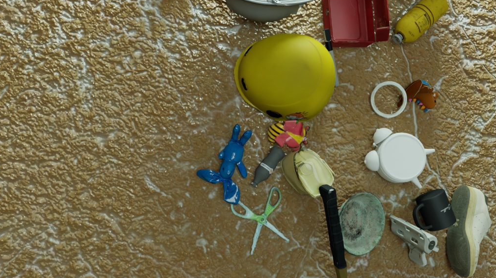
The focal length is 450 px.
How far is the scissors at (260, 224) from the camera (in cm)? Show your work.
Edges: (231, 204), (252, 254)
True size across the view ≈ 13.0 cm
Size in the image = √((252 - 231)² + (254 - 204)²) = 54 px
Distance from the camera = focal length · true size / size in the image = 450 · 13.0 / 54 = 108.3 cm
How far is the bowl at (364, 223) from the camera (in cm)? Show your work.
Edges: (362, 192), (362, 255)
True size across the view ≈ 15.7 cm
Size in the image = 255 - 192 = 63 px
Distance from the camera = focal length · true size / size in the image = 450 · 15.7 / 63 = 112.1 cm
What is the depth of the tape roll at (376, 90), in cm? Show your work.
Edges: (388, 80), (388, 118)
True size across the view ≈ 9.7 cm
Size in the image = 118 - 80 = 38 px
Distance from the camera = focal length · true size / size in the image = 450 · 9.7 / 38 = 114.9 cm
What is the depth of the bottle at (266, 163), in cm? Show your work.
Edges: (281, 148), (253, 186)
True size across the view ≈ 11.2 cm
Size in the image = √((281 - 253)² + (186 - 148)²) = 47 px
Distance from the camera = focal length · true size / size in the image = 450 · 11.2 / 47 = 107.2 cm
